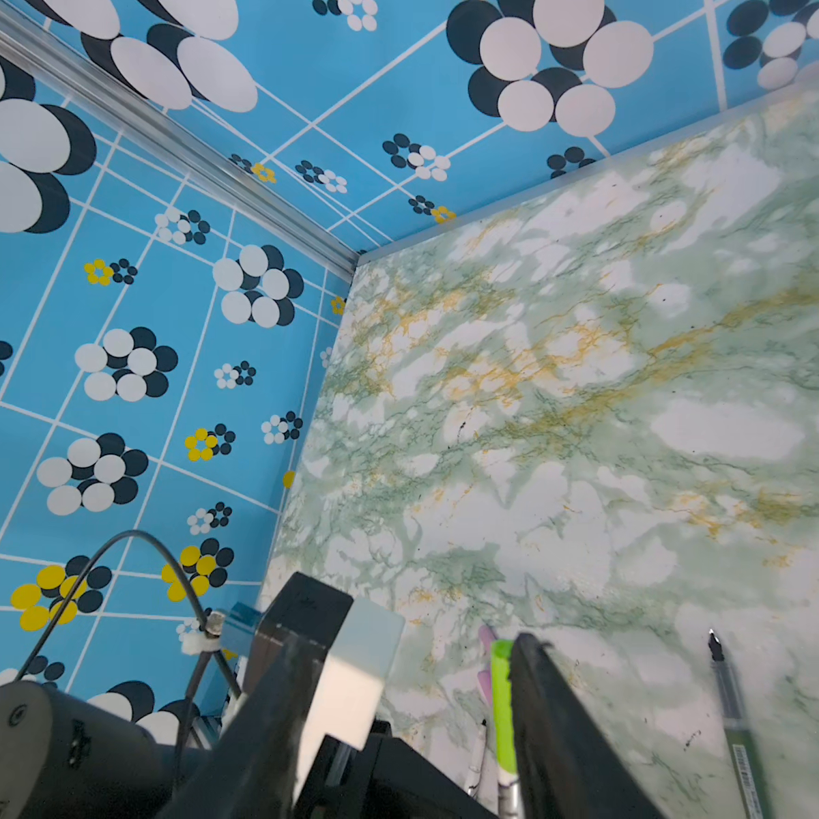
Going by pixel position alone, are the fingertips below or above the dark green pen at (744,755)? above
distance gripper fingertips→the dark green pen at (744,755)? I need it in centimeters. 26.1 cm
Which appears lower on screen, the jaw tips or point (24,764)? point (24,764)
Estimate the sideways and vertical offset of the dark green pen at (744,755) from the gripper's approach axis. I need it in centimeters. 17.8 cm to the right / 17.7 cm down
